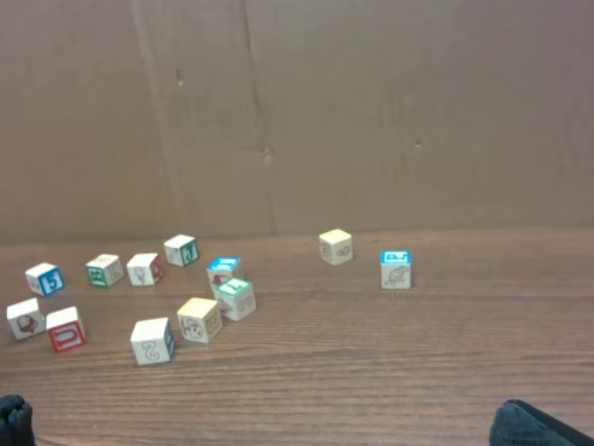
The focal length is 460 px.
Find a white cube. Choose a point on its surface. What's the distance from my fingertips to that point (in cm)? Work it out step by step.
Where the fingertips would meet: at (272, 421), depth: about 9.5 cm
White cube: at (153, 341), depth: about 41.4 cm
Ahead = object depth - fingertip depth = 41.4 - 9.5 = 31.9 cm
Right of the fingertips: about -10.8 cm
Down from the fingertips: about 4.6 cm
Distance = sqrt(ahead^2 + right^2 + down^2) = sqrt(31.9^2 + (-10.8)^2 + 4.6^2) = 34.0 cm
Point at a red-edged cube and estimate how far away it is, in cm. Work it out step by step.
Location: (65, 324)
Opposite edges: (58, 310), (70, 346)
Size in pixels = sqrt((70 - 58)^2 + (346 - 310)^2) = 38 px
Real size: about 3.9 cm
Depth = focal length * real size / size in pixels = 460 * 3.9 / 38 = 47.2 cm
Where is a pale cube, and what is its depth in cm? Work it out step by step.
Location: (197, 316)
Opposite edges: (178, 320), (221, 320)
Size in pixels = 221 - 178 = 43 px
Real size: about 4.1 cm
Depth = focal length * real size / size in pixels = 460 * 4.1 / 43 = 43.9 cm
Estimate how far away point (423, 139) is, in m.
0.563
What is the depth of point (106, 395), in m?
0.391
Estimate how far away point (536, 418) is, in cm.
8.2
